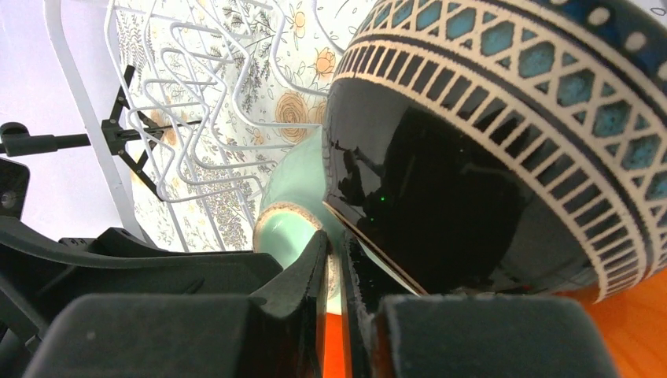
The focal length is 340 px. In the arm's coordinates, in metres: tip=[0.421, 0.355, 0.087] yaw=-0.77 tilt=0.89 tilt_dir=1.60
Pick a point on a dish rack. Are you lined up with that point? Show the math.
Dish rack: at (190, 45)
Where the gripper would land if lowered straight down: (426, 192)
Error right in the picture ≈ -0.274 m
Error up in the picture ≈ 0.106 m
Picture right, in the arm's axes = (cos(yaw), sin(yaw)) = (cos(-0.77), sin(-0.77)) = (0.718, -0.696)
Picture up, in the arm's axes = (-sin(yaw), cos(yaw)) = (0.696, 0.718)
Move = error right × picture right + error up × picture up = -0.274 × (0.718, -0.696) + 0.106 × (0.696, 0.718) = (-0.123, 0.267) m
New position = tip + move = (0.421, 0.355) + (-0.123, 0.267) = (0.298, 0.622) m
Distance to move = √((-0.123)² + 0.267²) = 0.294 m
Lined up (within 0.02 m)? 0.294 ≥ 0.02, so no
